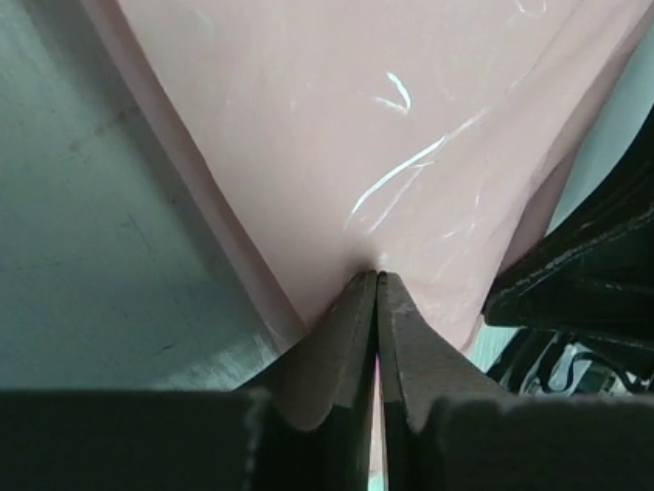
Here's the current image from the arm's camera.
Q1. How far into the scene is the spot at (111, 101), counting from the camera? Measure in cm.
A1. Around 8.6 centimetres.

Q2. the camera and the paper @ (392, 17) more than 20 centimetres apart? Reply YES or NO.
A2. NO.

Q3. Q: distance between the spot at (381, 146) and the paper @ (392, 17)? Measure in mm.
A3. Around 32 millimetres.

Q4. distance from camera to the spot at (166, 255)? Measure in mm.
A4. Around 109 millimetres.

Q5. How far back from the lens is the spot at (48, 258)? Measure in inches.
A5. Around 3.6 inches.

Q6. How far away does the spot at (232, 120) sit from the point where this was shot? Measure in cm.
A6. Around 10.7 centimetres.

